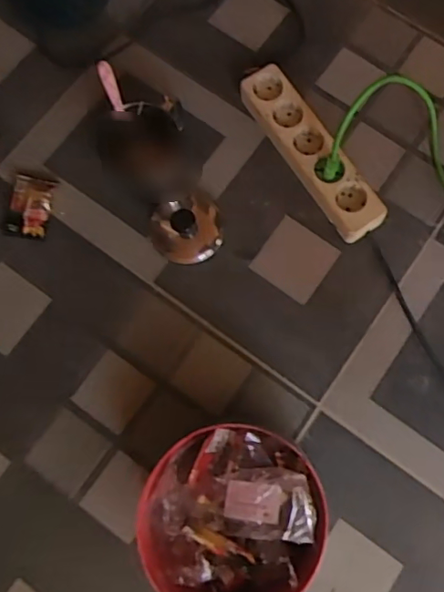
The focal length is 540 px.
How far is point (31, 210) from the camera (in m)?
0.67
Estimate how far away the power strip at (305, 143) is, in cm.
69.5
